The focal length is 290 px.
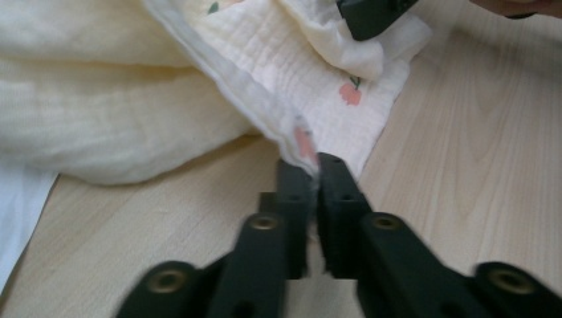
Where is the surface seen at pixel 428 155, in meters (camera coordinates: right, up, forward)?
(0.076, 0.002, 0.149)

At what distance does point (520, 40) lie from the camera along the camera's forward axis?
24.0cm

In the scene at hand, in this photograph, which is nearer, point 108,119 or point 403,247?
point 403,247

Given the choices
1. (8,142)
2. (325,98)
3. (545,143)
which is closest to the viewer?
(8,142)

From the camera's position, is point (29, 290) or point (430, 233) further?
point (430, 233)

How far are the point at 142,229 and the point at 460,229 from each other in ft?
0.438

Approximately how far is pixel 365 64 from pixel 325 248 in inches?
4.50

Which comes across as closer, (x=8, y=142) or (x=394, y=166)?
(x=8, y=142)

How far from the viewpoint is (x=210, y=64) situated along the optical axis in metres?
0.092

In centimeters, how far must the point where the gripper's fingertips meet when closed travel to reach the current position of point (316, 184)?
2.2

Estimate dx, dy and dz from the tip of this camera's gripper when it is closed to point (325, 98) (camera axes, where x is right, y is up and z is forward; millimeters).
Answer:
(13, 38, 34)

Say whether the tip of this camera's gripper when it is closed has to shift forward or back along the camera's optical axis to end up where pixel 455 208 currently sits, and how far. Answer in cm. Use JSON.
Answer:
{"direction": "forward", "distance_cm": 2.2}

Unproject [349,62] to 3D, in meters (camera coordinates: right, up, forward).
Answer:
(0.037, 0.052, 0.155)

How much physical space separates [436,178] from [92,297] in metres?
0.149

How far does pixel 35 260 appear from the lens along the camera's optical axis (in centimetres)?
8.9

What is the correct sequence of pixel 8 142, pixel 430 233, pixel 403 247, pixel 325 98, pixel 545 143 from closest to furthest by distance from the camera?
1. pixel 403 247
2. pixel 8 142
3. pixel 430 233
4. pixel 325 98
5. pixel 545 143

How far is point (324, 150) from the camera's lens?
0.120 metres

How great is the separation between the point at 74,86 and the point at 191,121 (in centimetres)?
3.9

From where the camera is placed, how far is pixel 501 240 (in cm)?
13.2

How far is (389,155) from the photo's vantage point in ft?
0.468

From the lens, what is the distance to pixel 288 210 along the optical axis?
0.245 feet

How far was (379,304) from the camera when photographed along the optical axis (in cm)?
6.4

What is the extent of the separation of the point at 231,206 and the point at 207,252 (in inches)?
0.76

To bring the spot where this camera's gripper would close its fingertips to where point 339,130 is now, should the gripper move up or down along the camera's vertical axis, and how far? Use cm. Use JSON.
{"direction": "up", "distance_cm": 2.1}

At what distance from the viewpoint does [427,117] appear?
0.537 feet

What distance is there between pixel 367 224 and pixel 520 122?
179 millimetres

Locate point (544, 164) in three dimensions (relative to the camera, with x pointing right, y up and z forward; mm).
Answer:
(152, -3, 165)
